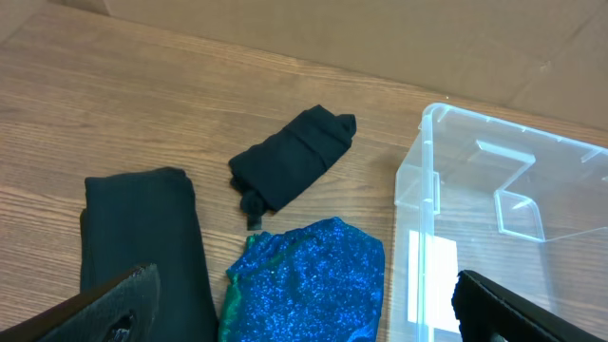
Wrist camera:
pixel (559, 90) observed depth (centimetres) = 59
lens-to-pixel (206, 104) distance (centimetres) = 52
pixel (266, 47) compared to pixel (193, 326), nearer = pixel (193, 326)
